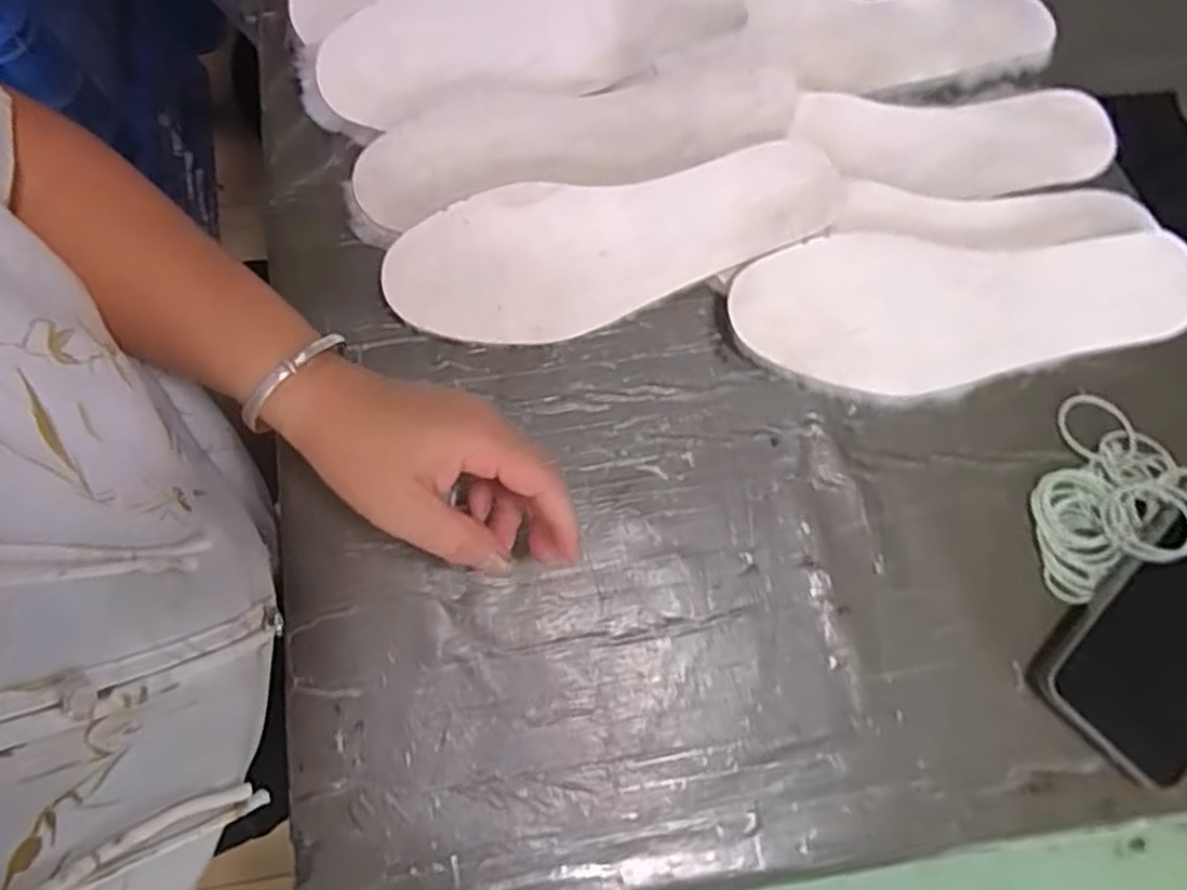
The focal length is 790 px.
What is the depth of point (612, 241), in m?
0.451
